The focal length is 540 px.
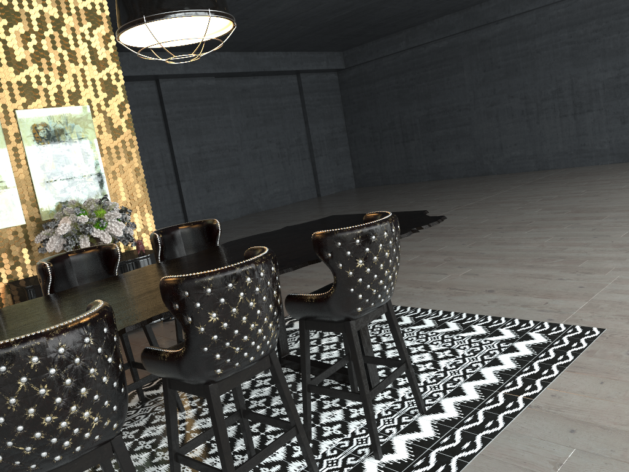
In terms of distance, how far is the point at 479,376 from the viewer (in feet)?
10.4

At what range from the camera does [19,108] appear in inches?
206

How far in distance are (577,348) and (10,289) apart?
4761mm

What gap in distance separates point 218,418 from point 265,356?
0.97 feet

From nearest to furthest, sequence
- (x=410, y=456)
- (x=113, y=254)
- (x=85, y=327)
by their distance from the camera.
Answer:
(x=85, y=327)
(x=410, y=456)
(x=113, y=254)

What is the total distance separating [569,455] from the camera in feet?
7.60

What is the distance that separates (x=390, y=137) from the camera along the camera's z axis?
16724mm

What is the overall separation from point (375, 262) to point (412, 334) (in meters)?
1.78

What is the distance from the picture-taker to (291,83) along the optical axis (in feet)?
54.4

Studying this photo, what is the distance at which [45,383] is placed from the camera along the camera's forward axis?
1.47 metres

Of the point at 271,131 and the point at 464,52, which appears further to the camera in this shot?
the point at 271,131

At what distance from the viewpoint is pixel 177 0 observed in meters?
2.57

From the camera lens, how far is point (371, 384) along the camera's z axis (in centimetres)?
322

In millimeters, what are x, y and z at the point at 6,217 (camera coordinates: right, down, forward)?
(-2887, -124, 5106)

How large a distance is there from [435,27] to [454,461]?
46.2 feet

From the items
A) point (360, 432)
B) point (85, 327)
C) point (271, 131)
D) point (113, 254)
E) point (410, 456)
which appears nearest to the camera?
point (85, 327)

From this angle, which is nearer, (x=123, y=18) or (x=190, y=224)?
(x=123, y=18)

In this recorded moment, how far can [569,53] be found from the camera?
12.6 m

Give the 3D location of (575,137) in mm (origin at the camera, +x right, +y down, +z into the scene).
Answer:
(6172, -2189, 12893)

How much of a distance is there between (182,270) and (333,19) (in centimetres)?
1096

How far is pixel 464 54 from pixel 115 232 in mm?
12013

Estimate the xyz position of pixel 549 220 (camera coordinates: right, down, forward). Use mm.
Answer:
(3159, -137, 7324)
